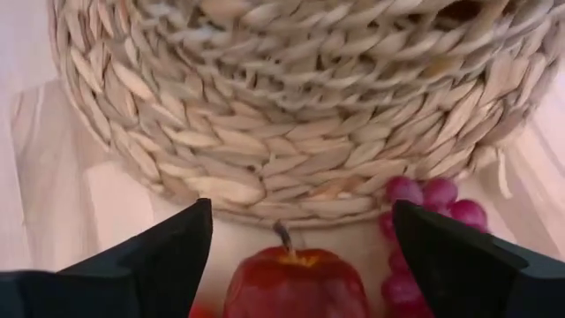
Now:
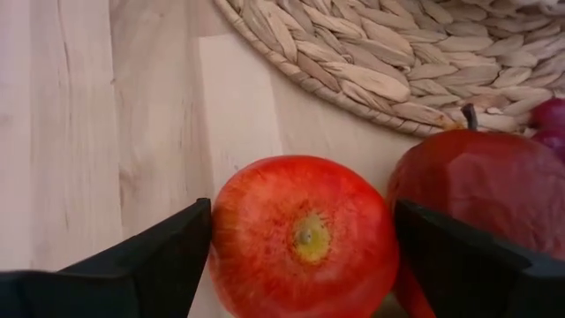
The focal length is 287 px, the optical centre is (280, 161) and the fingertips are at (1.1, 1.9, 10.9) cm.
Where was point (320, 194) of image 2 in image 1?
out of view
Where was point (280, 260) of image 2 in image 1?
out of view
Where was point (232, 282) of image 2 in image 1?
out of view
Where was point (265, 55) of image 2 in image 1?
[135, 178]
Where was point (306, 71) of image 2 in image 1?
[170, 189]
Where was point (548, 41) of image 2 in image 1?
[396, 109]
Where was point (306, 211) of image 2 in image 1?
out of view
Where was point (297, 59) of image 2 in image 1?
[161, 179]
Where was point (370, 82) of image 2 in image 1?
[222, 191]
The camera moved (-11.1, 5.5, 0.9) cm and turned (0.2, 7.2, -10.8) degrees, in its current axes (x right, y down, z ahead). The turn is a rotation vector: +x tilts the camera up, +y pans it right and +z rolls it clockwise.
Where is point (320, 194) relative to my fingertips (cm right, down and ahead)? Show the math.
Match in image 1: out of view, so can't triangulate
Estimated depth ≈ 9.9 cm
Right of the camera = (x − centre x) × depth ÷ focal length = (320 − 280) × 9.9 ÷ 287 = 1.4 cm
Down from the camera = (y − centre y) × depth ÷ focal length = (194 − 161) × 9.9 ÷ 287 = 1.1 cm
Offset = (right, down, depth) − fingertips = (1.4, 1.1, 9.9) − (1.1, 1.9, 10.9) = (0.3, -0.8, -1.0) cm
Would closing now pinch that exact spot? maybe
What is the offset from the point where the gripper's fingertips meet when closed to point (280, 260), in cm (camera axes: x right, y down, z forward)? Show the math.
Match in image 1: out of view, so can't triangulate
Estimated depth ≈ 9.4 cm
Right of the camera = (x − centre x) × depth ÷ focal length = (280 − 280) × 9.4 ÷ 287 = 0.0 cm
Down from the camera = (y − centre y) × depth ÷ focal length = (260 − 161) × 9.4 ÷ 287 = 3.2 cm
Offset = (right, down, depth) − fingertips = (0.0, 3.2, 9.4) − (1.1, 1.9, 10.9) = (-1.1, 1.3, -1.5) cm
Would closing now pinch that exact spot? yes
